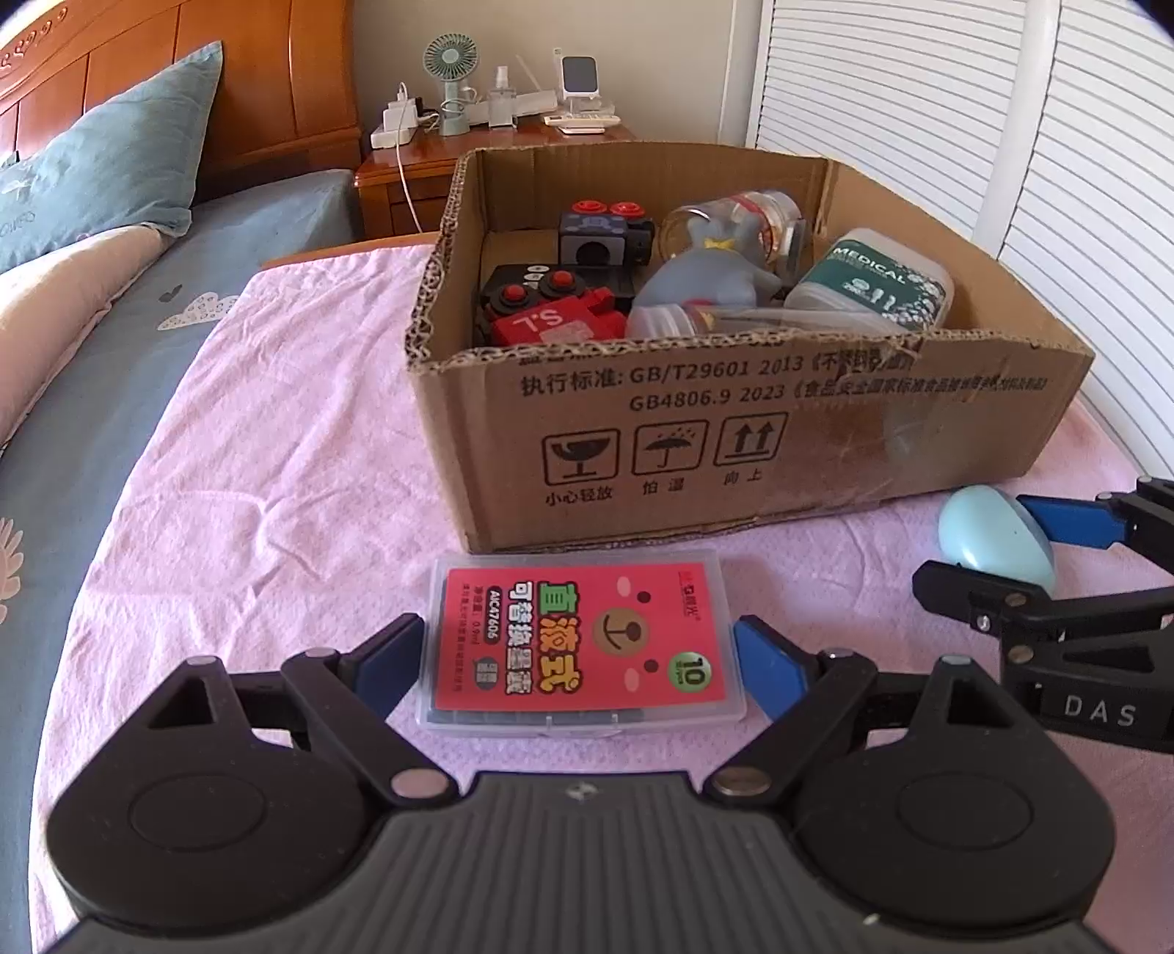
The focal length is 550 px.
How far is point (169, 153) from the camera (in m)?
0.553
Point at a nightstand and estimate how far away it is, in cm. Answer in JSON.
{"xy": [422, 159], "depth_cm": 70.1}
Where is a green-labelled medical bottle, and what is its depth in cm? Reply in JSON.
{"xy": [874, 282], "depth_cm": 19.1}
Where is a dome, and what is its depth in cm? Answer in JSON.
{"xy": [995, 540], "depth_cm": 15.4}
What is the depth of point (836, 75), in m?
0.666
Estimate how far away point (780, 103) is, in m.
0.869
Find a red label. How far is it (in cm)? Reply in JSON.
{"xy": [580, 646], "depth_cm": 13.8}
